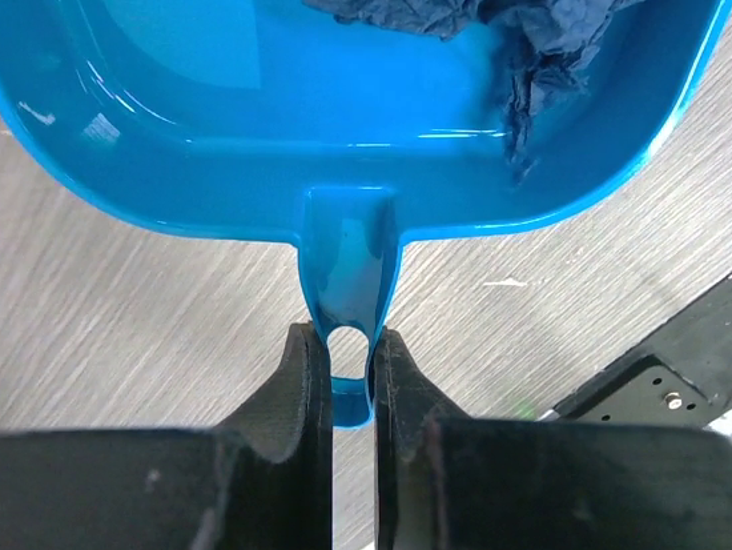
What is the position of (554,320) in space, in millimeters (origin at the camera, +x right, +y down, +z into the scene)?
(109, 26, 302)

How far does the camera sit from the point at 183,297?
274 millimetres

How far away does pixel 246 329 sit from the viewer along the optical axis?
0.948 ft

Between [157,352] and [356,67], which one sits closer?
[356,67]

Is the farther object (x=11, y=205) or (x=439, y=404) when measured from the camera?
(x=11, y=205)

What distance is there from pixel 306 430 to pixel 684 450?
5.3cm

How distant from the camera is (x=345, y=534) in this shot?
1.338 feet

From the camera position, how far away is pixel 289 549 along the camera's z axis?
0.063m

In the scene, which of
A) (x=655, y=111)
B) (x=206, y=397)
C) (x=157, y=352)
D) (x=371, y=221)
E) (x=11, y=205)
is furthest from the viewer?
(x=206, y=397)

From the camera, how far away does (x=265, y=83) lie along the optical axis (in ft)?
0.342

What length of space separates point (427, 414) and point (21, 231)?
0.242 m

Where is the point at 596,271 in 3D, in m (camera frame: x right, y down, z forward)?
(0.126, -0.002, 0.285)

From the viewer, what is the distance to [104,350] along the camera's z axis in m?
0.289

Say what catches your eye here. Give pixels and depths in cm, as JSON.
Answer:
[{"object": "dustpan", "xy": [204, 85], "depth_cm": 10.5}]

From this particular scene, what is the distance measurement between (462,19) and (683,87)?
38 millimetres

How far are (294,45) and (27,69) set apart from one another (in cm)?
4.6

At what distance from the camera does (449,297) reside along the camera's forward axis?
0.288 metres

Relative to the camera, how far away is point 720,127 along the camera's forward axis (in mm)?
244
